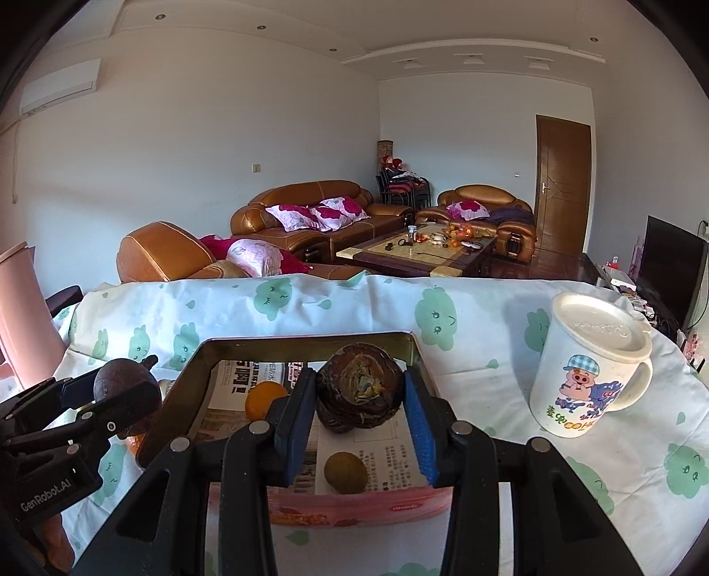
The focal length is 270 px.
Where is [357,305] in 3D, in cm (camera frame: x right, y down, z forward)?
(0.0, 0.0, 27.8)

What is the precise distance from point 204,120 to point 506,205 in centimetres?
371.9

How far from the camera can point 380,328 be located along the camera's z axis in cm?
26.8

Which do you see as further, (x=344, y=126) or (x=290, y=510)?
(x=344, y=126)

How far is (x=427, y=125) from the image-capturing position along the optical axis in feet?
11.682

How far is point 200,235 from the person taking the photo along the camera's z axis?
86.84 inches

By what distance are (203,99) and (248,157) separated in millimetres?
843

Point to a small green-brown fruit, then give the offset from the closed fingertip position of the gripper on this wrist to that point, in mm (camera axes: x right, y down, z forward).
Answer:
(344, 472), offset (-9, 65, 13)

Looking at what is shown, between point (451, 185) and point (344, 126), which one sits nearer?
point (344, 126)

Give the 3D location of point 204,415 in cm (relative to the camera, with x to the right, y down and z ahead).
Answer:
(-13.8, 9.9, 20.3)

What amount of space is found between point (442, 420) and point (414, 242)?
189.5 cm

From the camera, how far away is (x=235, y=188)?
7.756ft

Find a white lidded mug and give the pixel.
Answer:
(590, 363)

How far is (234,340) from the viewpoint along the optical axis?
0.770 feet

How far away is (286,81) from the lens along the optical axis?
234.4 centimetres

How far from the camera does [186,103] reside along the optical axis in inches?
62.76

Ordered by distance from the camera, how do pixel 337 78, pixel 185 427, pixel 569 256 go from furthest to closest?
pixel 569 256, pixel 337 78, pixel 185 427

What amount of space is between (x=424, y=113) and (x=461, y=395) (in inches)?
183.06

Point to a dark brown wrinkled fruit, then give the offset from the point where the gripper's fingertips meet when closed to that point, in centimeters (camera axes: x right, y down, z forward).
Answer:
(360, 390), offset (0.0, -0.2, -2.4)

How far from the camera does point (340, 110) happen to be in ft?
10.398
